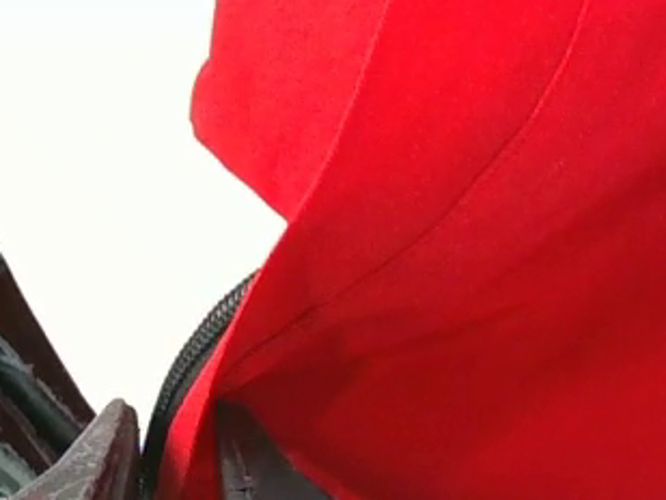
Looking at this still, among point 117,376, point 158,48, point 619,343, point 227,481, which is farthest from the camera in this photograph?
point 158,48

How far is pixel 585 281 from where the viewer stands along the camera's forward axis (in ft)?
0.557

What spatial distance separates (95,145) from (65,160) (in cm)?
2.2

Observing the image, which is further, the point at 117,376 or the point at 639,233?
the point at 117,376

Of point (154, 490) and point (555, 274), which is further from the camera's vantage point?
point (555, 274)

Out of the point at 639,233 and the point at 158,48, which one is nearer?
the point at 639,233

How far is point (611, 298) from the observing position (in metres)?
0.175

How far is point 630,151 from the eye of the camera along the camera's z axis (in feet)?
0.531

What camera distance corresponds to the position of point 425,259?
0.139 m

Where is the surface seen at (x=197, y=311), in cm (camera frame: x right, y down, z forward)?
(-5.3, 2.4, 32.5)

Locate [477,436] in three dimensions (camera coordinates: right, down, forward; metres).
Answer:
(0.027, 0.036, 0.164)

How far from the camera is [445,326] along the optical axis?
0.510 ft

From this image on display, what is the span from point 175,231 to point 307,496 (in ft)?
0.847

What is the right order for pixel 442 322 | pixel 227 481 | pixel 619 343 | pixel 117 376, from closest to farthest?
pixel 227 481 < pixel 442 322 < pixel 619 343 < pixel 117 376

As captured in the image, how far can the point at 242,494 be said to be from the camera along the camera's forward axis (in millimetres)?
102

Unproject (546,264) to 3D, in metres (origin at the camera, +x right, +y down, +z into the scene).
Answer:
(0.038, 0.003, 0.161)

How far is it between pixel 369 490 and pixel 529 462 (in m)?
0.034

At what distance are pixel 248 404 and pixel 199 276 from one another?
0.196m

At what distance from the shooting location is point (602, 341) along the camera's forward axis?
17.6cm

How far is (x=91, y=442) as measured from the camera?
0.116m

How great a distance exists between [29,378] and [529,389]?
0.099 metres

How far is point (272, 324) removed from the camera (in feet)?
0.413
